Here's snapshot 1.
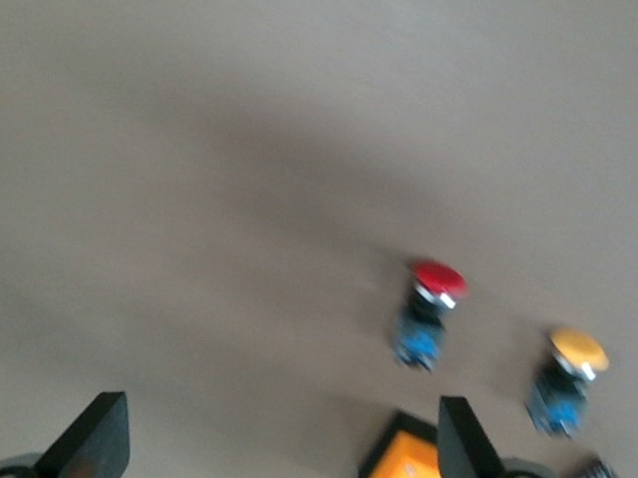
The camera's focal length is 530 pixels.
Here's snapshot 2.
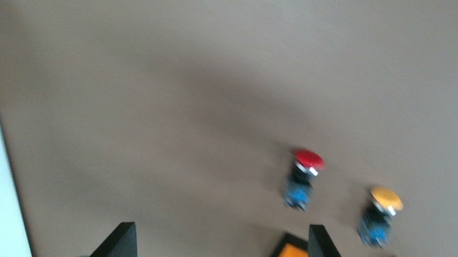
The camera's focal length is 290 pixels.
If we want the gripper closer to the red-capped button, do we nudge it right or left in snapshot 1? Right
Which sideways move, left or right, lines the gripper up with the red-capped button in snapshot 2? Right
